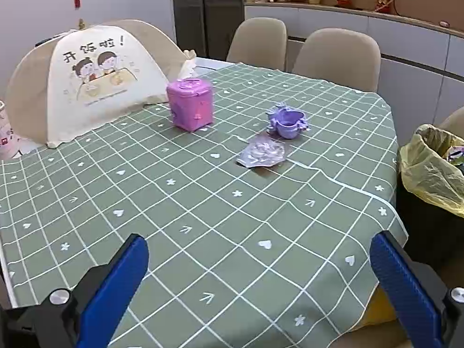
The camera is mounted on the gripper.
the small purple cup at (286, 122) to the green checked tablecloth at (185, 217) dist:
12 in.
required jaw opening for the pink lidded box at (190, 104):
4 in.
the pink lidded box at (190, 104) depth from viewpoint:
22 in.
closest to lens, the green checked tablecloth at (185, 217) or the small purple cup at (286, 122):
The green checked tablecloth.
